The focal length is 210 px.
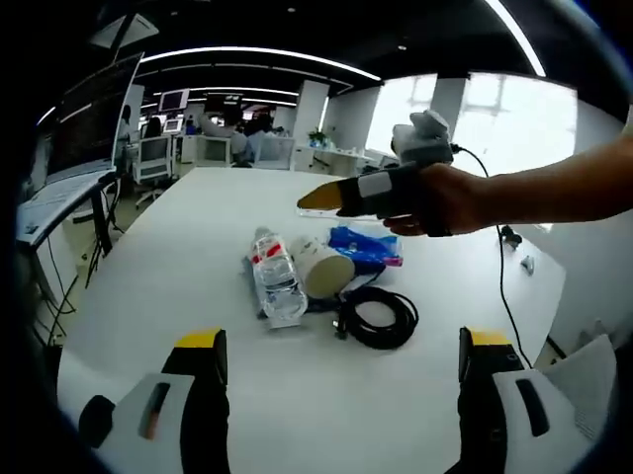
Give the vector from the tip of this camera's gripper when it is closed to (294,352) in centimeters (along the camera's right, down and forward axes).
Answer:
(-4.4, 6.9, 8.1)

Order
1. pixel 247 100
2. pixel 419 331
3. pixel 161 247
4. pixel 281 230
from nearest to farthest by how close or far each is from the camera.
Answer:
pixel 419 331 < pixel 161 247 < pixel 281 230 < pixel 247 100

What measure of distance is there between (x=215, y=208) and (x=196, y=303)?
331 mm

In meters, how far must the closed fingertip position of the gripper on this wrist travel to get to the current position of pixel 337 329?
0.126

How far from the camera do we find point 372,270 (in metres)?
0.347

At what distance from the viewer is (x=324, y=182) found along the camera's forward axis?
948mm

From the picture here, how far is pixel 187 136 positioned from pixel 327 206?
5.534 m

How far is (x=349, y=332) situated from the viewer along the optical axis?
24.7 centimetres

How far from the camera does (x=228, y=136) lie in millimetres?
1815

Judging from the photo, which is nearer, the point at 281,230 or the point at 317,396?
the point at 317,396

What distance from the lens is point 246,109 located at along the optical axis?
16.211ft

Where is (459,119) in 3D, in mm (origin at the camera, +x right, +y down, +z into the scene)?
(1775, -1792, 2245)

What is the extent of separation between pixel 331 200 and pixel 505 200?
0.611 feet

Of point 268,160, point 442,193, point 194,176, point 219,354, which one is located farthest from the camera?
point 268,160

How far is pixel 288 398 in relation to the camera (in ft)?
0.510

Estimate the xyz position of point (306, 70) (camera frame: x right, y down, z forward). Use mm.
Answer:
(-760, -4343, 3862)

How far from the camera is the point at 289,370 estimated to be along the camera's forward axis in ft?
0.603

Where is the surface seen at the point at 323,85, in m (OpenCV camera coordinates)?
(-0.352, -4.445, 4.625)

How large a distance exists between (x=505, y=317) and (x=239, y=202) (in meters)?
0.726

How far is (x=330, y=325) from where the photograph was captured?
253 millimetres

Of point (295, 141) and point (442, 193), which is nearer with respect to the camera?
point (442, 193)

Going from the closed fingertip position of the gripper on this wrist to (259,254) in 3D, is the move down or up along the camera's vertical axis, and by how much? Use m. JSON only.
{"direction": "up", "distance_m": 0.037}

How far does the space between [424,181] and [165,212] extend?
0.564 metres

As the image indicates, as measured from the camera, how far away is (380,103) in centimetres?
383.7

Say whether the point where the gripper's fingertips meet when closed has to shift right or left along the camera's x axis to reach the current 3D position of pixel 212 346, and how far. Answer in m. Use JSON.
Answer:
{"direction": "left", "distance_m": 0.058}

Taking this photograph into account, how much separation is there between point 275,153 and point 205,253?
218.7cm

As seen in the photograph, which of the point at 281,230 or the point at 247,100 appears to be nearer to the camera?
the point at 281,230
